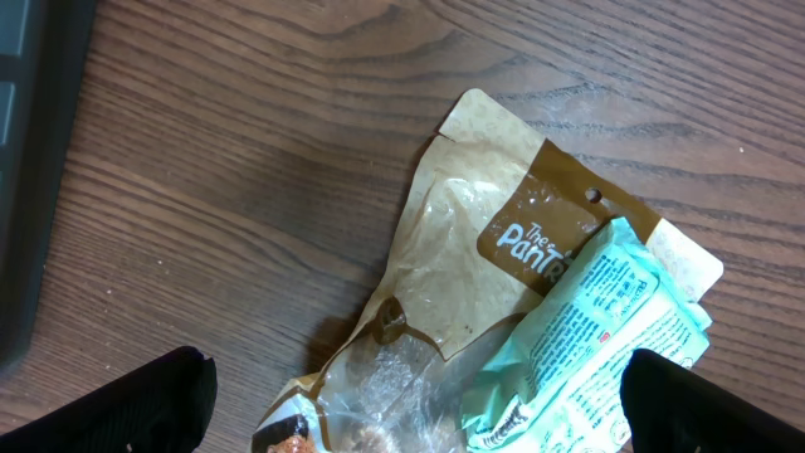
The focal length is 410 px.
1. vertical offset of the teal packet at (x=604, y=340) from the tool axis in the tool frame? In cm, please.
4.7 down
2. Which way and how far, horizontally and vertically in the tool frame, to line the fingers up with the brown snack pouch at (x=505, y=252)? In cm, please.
4.7 right, 2.1 down
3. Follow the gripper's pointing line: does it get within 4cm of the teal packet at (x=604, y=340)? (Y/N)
N
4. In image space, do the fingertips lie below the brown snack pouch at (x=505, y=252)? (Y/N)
Y
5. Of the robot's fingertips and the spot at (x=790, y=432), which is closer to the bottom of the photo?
the spot at (x=790, y=432)
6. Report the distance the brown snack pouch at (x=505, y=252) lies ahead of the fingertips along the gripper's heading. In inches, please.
3.6
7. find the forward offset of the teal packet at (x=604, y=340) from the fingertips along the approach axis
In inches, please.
2.5
